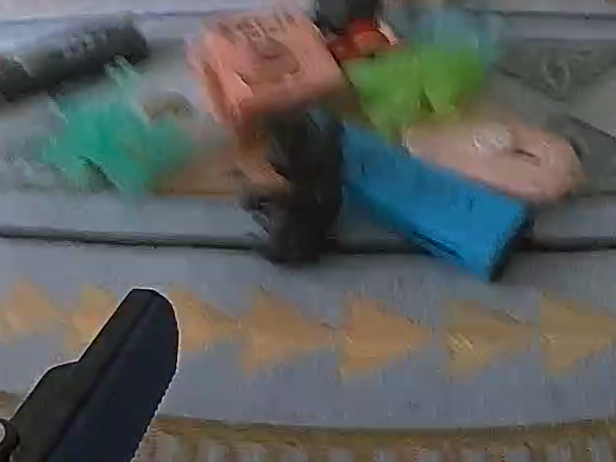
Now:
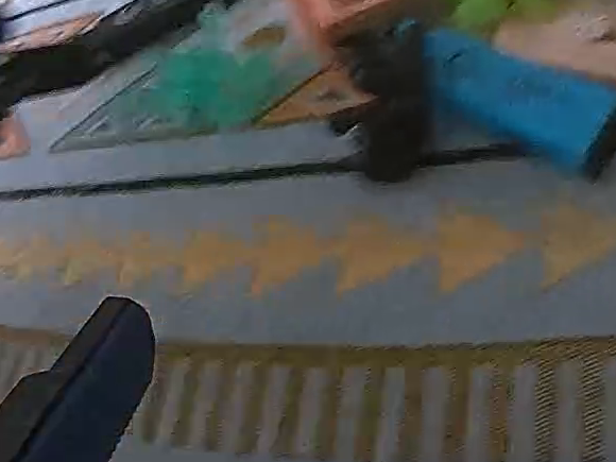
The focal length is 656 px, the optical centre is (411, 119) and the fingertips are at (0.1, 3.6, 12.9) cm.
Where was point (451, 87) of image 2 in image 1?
[362, 181]
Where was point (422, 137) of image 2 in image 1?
[328, 226]
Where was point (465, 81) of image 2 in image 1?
[375, 177]
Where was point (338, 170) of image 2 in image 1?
[236, 249]
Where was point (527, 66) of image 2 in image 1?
[434, 170]
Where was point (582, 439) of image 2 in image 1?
out of view
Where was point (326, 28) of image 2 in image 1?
[236, 105]
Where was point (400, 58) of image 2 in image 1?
[321, 147]
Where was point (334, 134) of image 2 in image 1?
[237, 212]
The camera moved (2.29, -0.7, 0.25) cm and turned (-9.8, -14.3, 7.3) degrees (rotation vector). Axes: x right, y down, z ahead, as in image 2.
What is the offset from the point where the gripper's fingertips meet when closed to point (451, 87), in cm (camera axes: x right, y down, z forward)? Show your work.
Same point in image 1: (362, 181)
Lens distortion: small
Corrected for the turn = (362, 181) rotated by (9.8, 14.3, -7.3) degrees = (528, 64)
Disparity in x = 528 - 451 = 77 px
Pixels from centre = 528 - 411 = 117 px
Depth = (focal length * move right - pixels from centre * move ahead) / disparity = (656 * 2.29 - 117 * 0.25) / 77 = (1502.24 - 29.25) / 77 = 1472.99 / 77 = 19.1 cm
Right of the camera = (x - centre x) * depth / focal length = (451 - 411) * 19.1 / 656 = 1.2 cm
Down from the camera = (y - centre y) * depth / focal length = (87 - 119) * 19.1 / 656 = -0.9 cm
Offset = (right, down, depth) - fingertips = (1.2, -0.9, 19.1) - (0.1, 3.6, 12.9) = (1.1, -4.5, 6.2) cm
Between the fingers? no
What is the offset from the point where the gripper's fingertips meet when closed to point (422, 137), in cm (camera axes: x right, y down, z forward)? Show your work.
Same point in image 1: (328, 226)
Lens distortion: small
Corrected for the turn = (328, 226) rotated by (9.8, 14.3, -7.3) degrees = (500, 112)
Disparity in x = 500 - 422 = 78 px
Pixels from centre = 500 - 411 = 89 px
Depth = (focal length * move right - pixels from centre * move ahead) / disparity = (656 * 2.29 - 89 * 0.25) / 78 = (1502.24 - 22.25) / 78 = 1479.99 / 78 = 19.0 cm
Right of the camera = (x - centre x) * depth / focal length = (422 - 411) * 19.0 / 656 = 0.3 cm
Down from the camera = (y - centre y) * depth / focal length = (137 - 119) * 19.0 / 656 = 0.5 cm
Offset = (right, down, depth) - fingertips = (0.3, 0.5, 19.0) - (0.1, 3.6, 12.9) = (0.2, -3.1, 6.1) cm
Between the fingers? no
